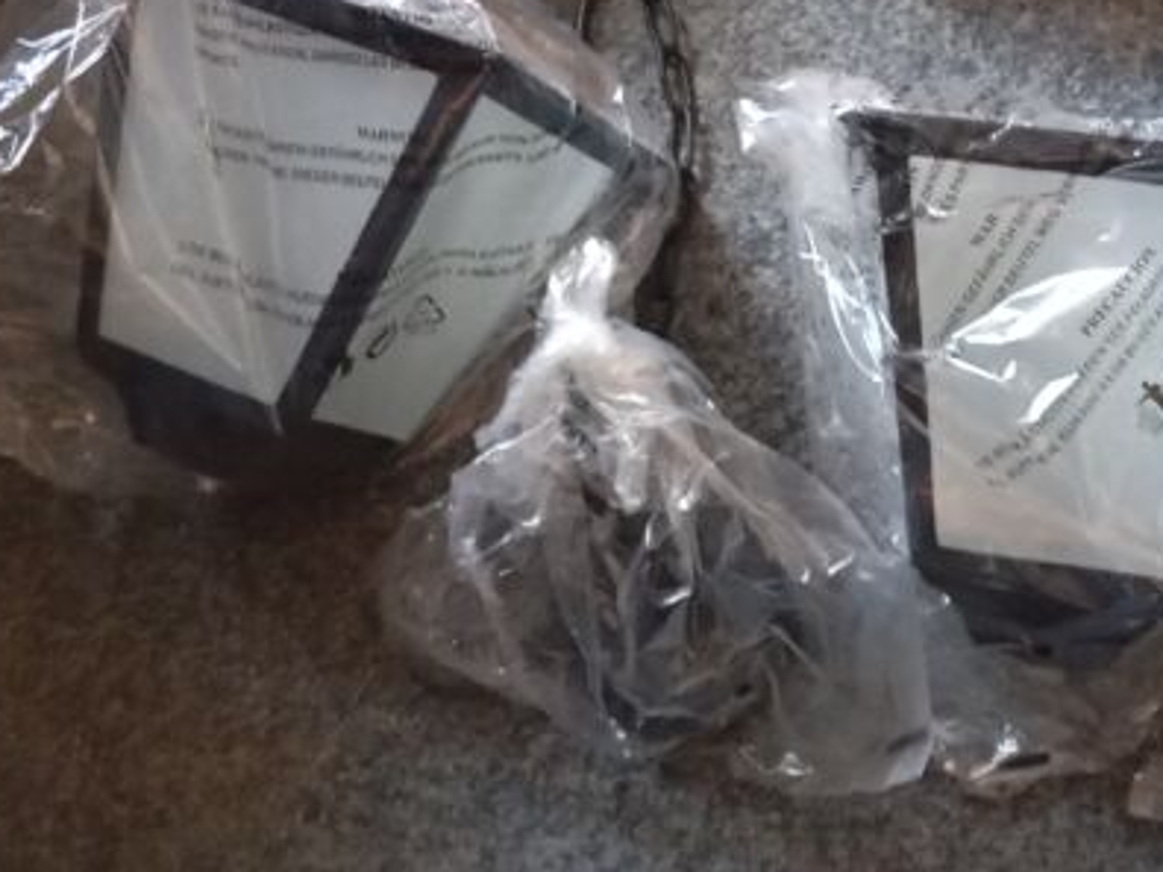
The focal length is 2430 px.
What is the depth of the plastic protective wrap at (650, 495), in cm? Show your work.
Opposite edges: (451, 469), (929, 763)
Real size: about 25.7 cm
Size in the image = sqrt((929 - 451)^2 + (763 - 469)^2) = 561 px
Distance from the camera = focal length * real size / size in the image = 2430 * 25.7 / 561 = 111.3 cm
